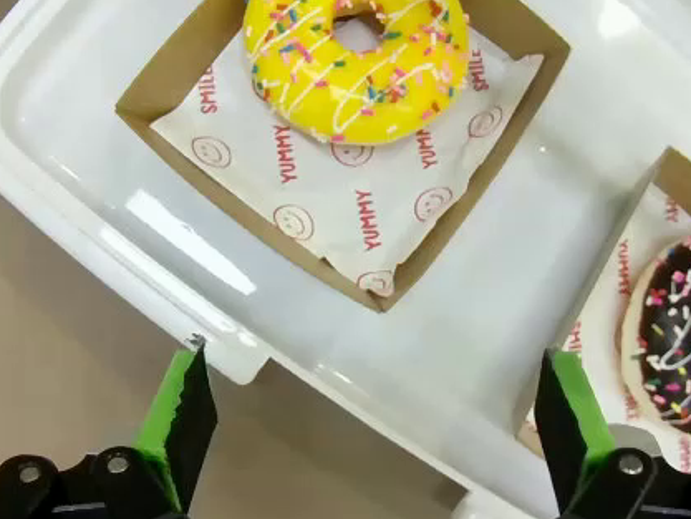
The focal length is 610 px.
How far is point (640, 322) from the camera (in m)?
0.229
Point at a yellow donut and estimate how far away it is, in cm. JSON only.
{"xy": [345, 95], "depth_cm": 22.5}
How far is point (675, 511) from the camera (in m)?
0.082
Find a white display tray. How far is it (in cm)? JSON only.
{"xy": [665, 67], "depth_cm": 28.2}
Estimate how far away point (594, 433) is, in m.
0.101
